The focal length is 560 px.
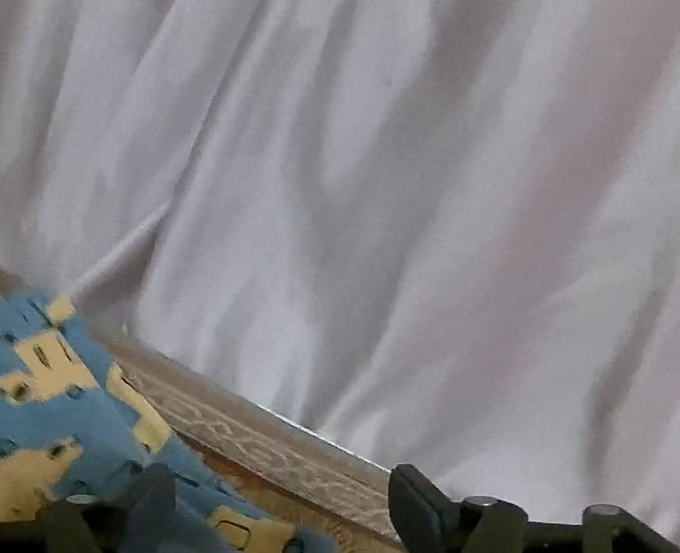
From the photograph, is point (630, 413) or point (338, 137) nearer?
point (338, 137)

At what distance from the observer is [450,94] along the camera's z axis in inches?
9.92

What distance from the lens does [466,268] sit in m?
0.289

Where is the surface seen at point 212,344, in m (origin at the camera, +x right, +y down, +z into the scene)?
(-0.076, 0.040, 0.329)

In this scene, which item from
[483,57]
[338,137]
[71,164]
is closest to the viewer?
[483,57]

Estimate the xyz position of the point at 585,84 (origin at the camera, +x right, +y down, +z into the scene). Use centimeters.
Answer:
(11.7, -9.3, 23.8)

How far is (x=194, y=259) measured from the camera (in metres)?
0.308

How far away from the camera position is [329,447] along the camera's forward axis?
32.4 cm

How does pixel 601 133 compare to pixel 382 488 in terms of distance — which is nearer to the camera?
pixel 601 133

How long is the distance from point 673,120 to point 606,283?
9.5cm

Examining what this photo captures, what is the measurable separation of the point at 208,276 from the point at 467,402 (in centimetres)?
16.9

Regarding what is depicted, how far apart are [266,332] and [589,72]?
0.225 m

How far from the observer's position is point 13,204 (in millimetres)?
315

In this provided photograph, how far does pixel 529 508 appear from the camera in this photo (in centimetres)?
34.8

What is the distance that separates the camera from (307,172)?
280 millimetres

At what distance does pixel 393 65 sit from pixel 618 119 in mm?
112

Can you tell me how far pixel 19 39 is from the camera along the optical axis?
0.272 m

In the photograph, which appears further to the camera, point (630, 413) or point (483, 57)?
point (630, 413)

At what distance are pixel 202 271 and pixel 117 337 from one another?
6.8 cm

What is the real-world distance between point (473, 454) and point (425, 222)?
15.8cm

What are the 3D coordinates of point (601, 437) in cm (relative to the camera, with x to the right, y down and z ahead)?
(16.9, 9.7, 31.8)

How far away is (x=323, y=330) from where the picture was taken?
1.036 ft

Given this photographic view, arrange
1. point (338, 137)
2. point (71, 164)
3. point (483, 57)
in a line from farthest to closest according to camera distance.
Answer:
point (71, 164) > point (338, 137) > point (483, 57)
